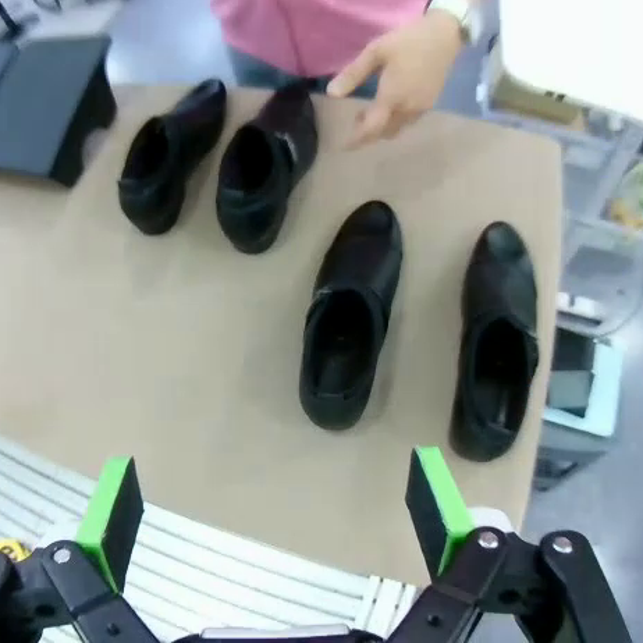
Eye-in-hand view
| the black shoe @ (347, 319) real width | 8cm |
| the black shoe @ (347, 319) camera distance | 51cm |
